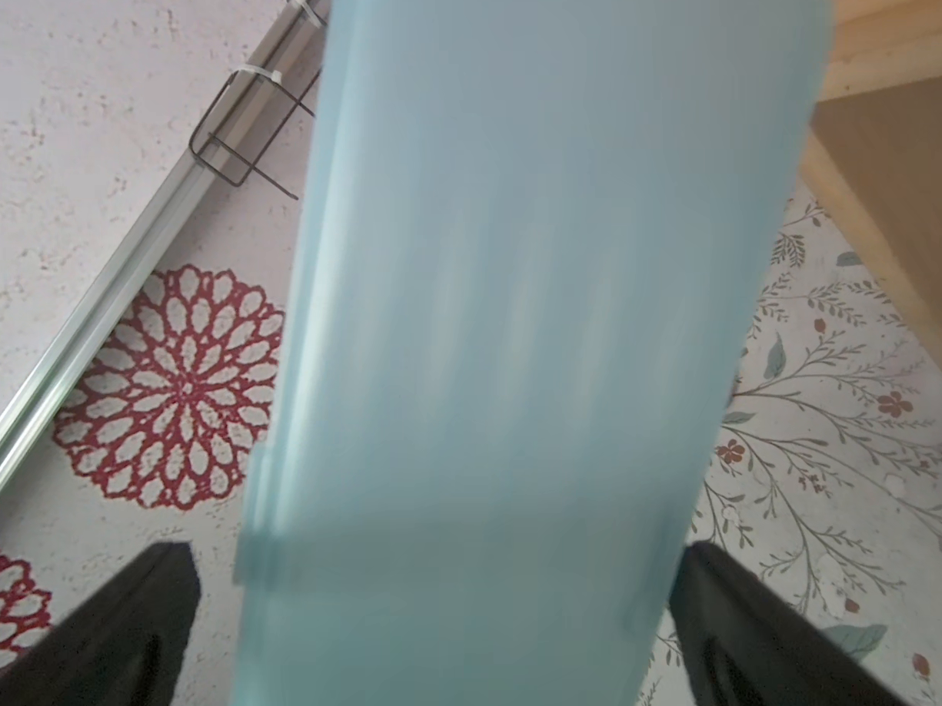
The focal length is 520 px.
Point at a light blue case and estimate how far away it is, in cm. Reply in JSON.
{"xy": [580, 42], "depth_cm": 7.6}
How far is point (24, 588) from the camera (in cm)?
42.7
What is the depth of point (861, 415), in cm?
29.5
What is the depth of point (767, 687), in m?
0.078
